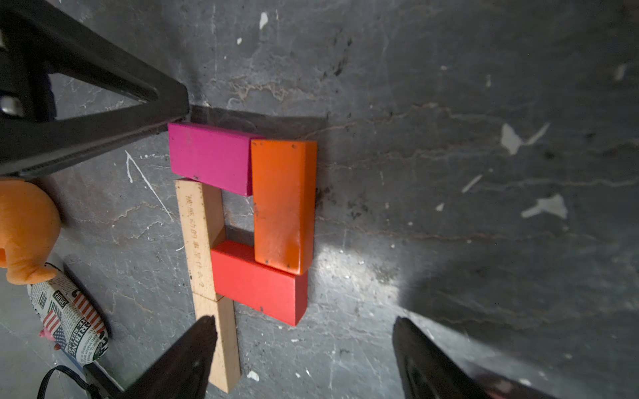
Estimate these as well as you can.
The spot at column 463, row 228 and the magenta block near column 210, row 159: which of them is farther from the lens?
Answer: the magenta block near column 210, row 159
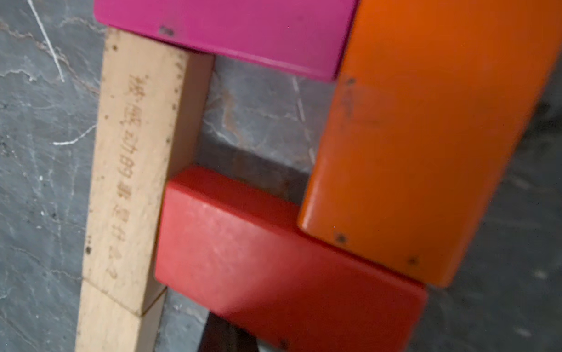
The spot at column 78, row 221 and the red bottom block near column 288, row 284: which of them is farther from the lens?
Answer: the spot at column 78, row 221
